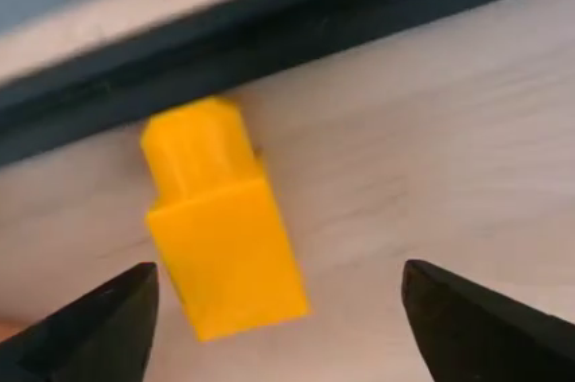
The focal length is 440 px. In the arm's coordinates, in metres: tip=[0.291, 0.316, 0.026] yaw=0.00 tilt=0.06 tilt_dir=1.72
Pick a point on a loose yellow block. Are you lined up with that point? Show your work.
Loose yellow block: pixel (214, 222)
Where the gripper would land: (279, 282)
Offset right in the image: about -0.016 m
Offset up in the image: about 0.016 m
Image right, in the arm's axes = (cos(yaw), sin(yaw)) = (cos(0.00), sin(0.00)) = (1.000, 0.000)
Image up, in the arm's axes = (-sin(yaw), cos(yaw)) = (0.000, 1.000)
Move = offset right * image right + offset up * image up = -0.016 * (1.000, 0.000) + 0.016 * (0.000, 1.000) = (-0.016, 0.016) m
New position = tip + move = (0.291, 0.316) + (-0.016, 0.016) = (0.275, 0.332) m
Distance to move = sqrt((-0.016)^2 + 0.016^2) = 0.023 m
Lined up (within 0.02 m)? 0.023 >= 0.02, so no
